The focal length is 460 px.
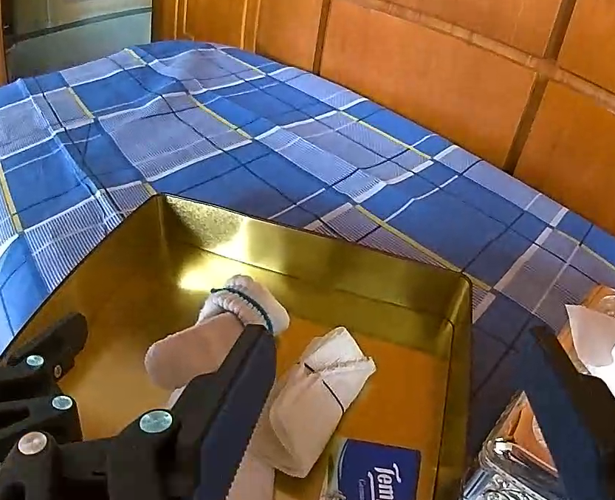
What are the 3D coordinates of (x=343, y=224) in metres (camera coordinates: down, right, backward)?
(-0.025, 0.036, -0.448)

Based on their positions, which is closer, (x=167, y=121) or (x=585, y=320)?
(x=585, y=320)

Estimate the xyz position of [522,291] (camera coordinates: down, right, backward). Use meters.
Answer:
(0.042, 0.198, -0.390)

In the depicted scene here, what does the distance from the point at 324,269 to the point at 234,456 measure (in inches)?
11.16

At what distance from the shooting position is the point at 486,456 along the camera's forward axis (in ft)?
0.636

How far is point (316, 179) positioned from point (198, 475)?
1.471 ft

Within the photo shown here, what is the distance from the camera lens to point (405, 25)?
59.4cm

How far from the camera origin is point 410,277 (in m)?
0.349

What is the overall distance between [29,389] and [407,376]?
0.258m

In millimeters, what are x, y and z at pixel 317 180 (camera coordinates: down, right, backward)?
(-77, 10, -502)

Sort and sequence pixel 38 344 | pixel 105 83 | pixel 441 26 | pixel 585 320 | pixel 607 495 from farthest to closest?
pixel 105 83, pixel 441 26, pixel 585 320, pixel 38 344, pixel 607 495

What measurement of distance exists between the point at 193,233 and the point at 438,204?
0.871 ft

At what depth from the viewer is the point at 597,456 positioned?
0.211 feet

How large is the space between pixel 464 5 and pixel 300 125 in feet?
0.908

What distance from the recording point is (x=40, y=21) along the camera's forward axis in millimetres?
2609

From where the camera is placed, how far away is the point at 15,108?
1.921 feet

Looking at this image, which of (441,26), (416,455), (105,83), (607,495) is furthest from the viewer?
(105,83)

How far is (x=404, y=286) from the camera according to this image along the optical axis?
0.356 m

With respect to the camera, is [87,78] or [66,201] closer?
[66,201]

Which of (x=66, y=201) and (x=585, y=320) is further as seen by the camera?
(x=66, y=201)

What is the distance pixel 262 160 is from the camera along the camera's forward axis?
530mm

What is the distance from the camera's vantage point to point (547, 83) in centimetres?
48.0

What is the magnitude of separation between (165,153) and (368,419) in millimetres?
387
